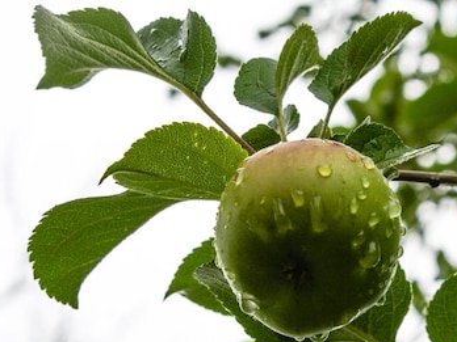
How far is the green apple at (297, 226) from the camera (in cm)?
72.2
